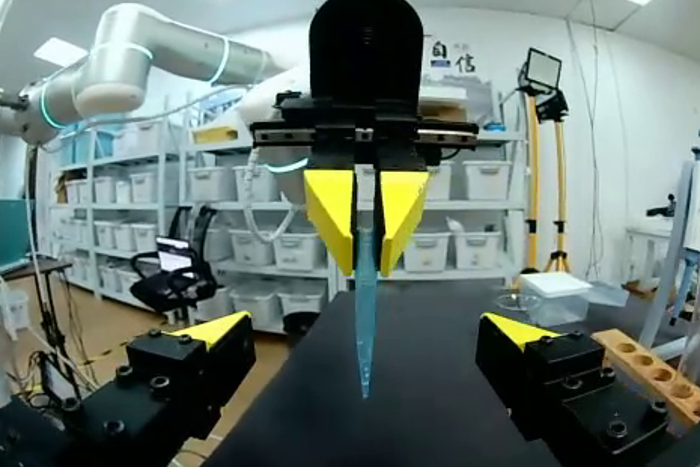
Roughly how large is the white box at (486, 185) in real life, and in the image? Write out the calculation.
Actual size ~ 22.5 cm
Edges: (486, 161), (486, 199)
Size in the image = 199 - 161 = 38 px
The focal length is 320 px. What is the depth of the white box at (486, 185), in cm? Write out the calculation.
Depth = focal length * actual size / size in the image = 320 * 22.5 / 38 = 189.5 cm
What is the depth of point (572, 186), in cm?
216.3
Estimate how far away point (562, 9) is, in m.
2.000
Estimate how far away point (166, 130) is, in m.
2.084
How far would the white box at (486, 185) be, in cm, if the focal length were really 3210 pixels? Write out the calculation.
Depth = focal length * actual size / size in the image = 3210 * 22.5 / 38 = 1900.7 cm
